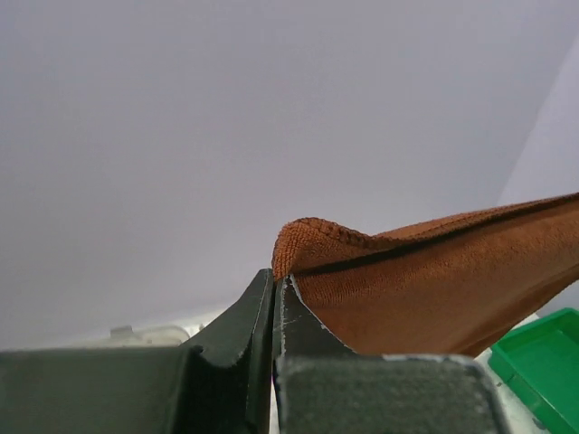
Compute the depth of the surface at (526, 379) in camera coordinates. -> 0.602 meters
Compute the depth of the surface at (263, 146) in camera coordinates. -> 0.581 meters
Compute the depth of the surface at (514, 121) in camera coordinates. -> 0.751 meters
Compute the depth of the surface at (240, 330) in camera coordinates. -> 0.085 meters
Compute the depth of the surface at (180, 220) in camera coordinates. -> 0.608 meters
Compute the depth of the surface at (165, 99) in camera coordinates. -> 0.487 meters
